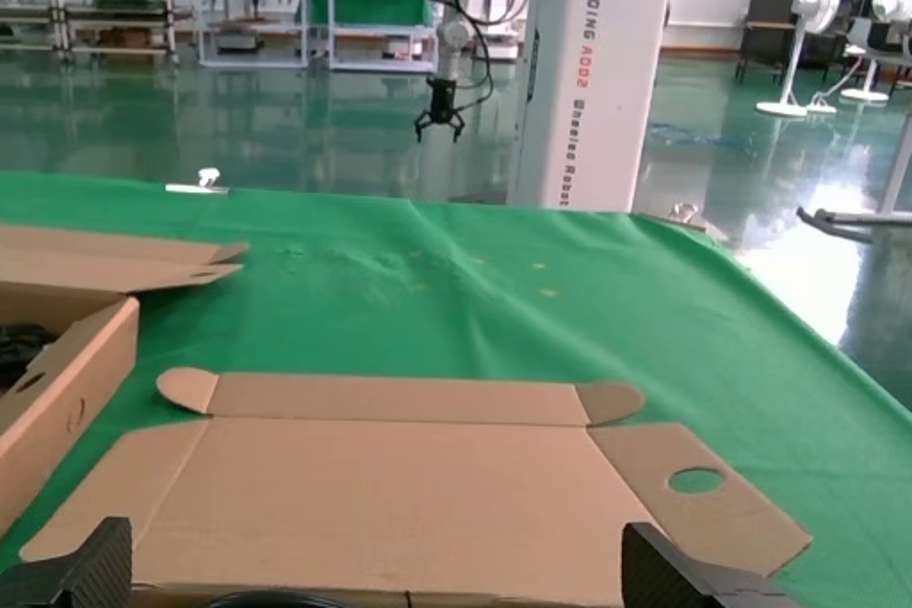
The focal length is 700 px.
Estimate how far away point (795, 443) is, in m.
0.406
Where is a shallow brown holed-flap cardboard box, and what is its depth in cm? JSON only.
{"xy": [460, 503], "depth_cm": 31.9}
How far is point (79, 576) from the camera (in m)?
0.122
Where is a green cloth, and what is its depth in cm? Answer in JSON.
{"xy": [357, 286], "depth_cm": 57.9}
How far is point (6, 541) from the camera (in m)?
0.317
